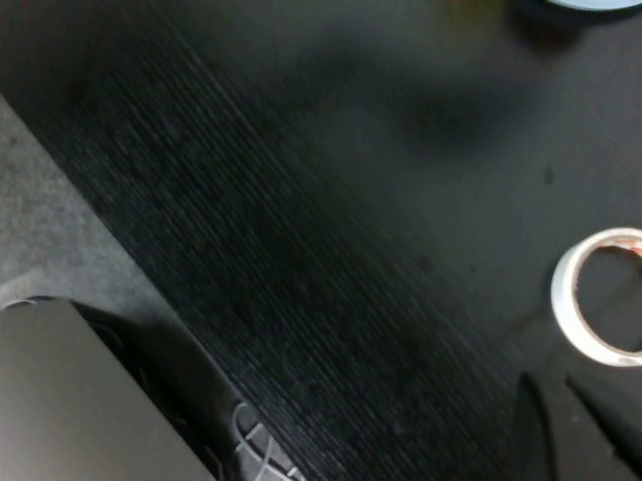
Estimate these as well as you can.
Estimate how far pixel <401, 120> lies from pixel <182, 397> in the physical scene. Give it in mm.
About 647 mm.

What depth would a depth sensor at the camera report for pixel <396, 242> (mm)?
About 408 mm.

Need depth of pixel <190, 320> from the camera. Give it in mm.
About 387 mm.

